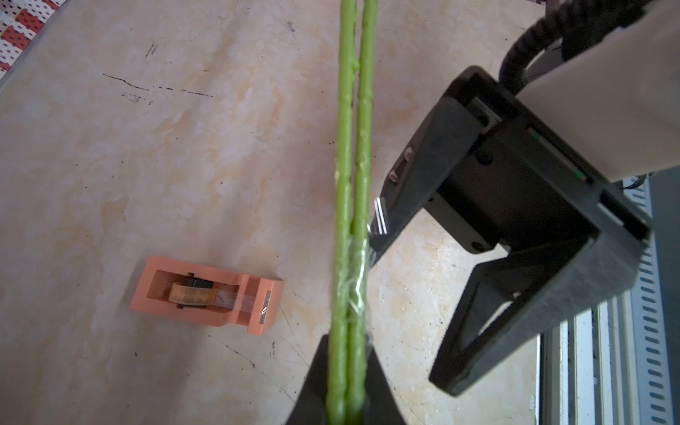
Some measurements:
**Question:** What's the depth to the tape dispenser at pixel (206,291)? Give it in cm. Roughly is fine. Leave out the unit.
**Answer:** 21

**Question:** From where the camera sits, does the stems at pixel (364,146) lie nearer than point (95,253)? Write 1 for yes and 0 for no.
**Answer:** 1

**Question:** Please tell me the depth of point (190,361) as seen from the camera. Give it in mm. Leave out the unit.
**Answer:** 246

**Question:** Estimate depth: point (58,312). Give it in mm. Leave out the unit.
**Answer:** 249

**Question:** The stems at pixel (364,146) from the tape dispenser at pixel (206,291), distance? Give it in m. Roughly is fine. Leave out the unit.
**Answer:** 0.21

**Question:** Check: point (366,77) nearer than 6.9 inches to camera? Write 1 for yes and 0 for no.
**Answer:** 1

